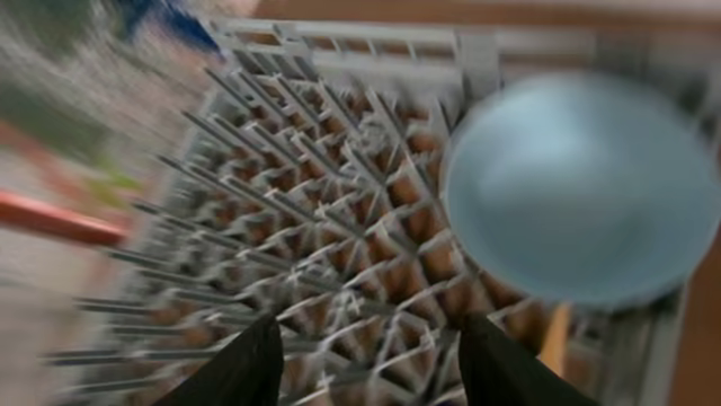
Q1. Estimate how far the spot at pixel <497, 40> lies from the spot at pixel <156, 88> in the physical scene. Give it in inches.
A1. 16.5 inches

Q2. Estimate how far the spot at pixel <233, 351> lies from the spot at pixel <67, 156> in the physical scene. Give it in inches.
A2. 18.4 inches

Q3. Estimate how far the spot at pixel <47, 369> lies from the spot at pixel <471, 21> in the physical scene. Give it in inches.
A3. 26.1 inches

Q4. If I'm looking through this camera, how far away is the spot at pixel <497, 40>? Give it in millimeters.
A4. 260 millimeters

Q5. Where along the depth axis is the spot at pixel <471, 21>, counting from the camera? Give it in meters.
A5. 0.394 meters

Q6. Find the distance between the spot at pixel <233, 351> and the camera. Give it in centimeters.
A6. 7.4 centimeters

